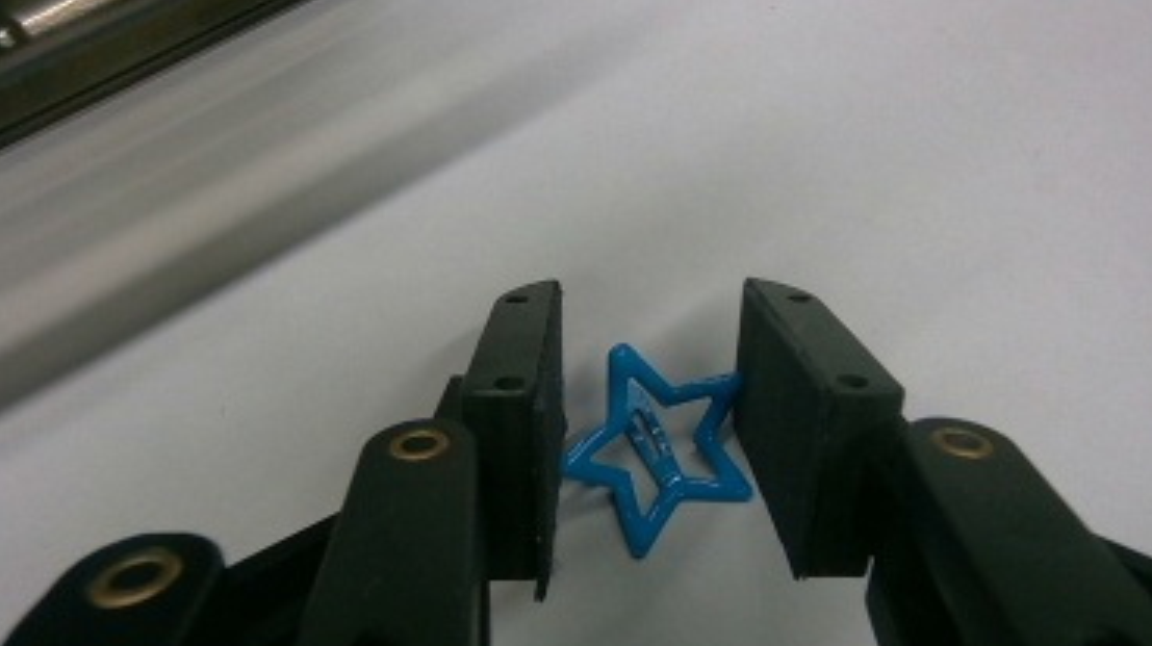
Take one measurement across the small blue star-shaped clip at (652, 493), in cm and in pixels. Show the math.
Real size ≈ 2.8 cm
Edges: (636, 557), (681, 385)
Apparent size = √((681 - 636)² + (557 - 385)²) = 178 px
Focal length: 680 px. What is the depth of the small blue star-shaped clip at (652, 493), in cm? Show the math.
Depth = focal length · real size / apparent size = 680 · 2.8 / 178 = 10.7 cm
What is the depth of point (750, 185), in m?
0.127
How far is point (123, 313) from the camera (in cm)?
11.8
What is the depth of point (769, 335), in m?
0.093
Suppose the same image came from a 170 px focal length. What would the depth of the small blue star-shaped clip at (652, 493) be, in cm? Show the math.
Depth = focal length · real size / apparent size = 170 · 2.8 / 178 = 2.7 cm
